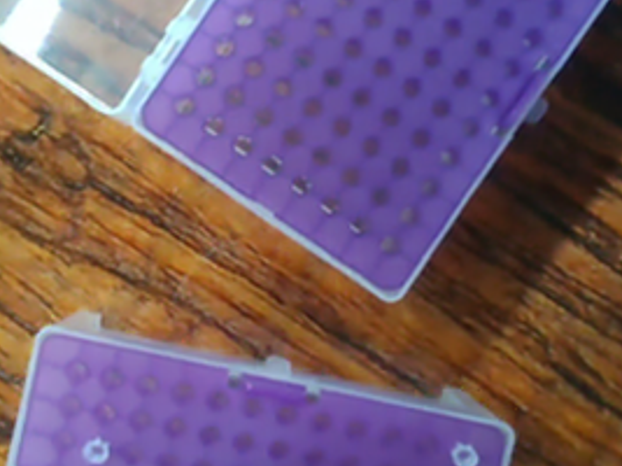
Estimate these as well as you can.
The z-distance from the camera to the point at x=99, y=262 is 305 mm.
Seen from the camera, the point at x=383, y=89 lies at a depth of 264 mm.
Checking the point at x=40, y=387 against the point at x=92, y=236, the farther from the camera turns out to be the point at x=92, y=236.
